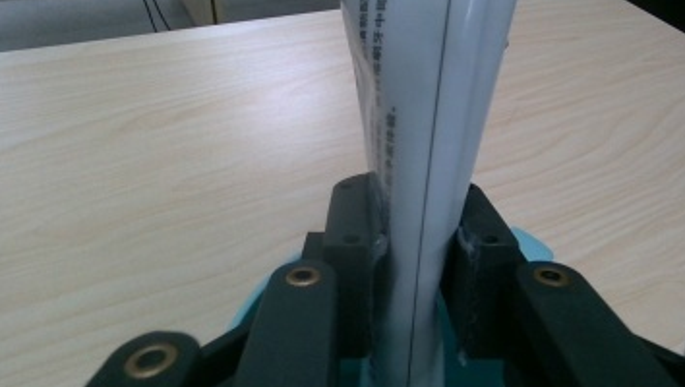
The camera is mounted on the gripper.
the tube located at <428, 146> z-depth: 77 mm
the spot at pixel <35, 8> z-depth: 1504 mm
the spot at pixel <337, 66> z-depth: 338 mm
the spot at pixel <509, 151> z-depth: 290 mm
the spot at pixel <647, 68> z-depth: 386 mm
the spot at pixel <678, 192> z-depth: 279 mm
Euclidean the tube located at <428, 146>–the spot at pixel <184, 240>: 180 mm
